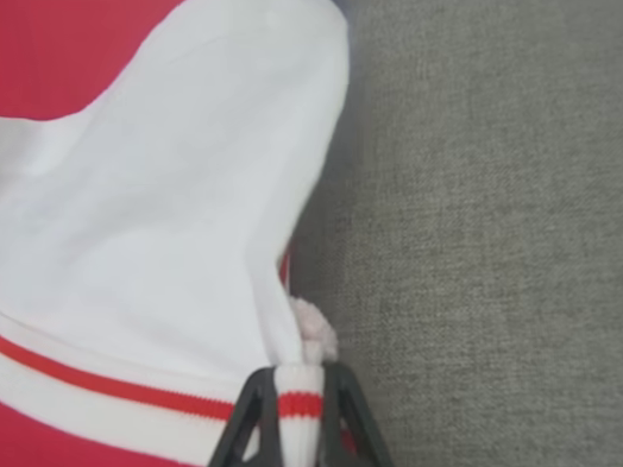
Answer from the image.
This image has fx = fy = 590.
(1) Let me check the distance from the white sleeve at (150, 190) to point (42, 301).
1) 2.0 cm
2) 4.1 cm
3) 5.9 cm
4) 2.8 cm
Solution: 2)
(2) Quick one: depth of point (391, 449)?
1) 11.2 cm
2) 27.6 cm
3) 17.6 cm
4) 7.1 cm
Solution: 1)
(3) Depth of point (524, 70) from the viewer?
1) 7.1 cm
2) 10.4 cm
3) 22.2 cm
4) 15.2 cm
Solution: 4)
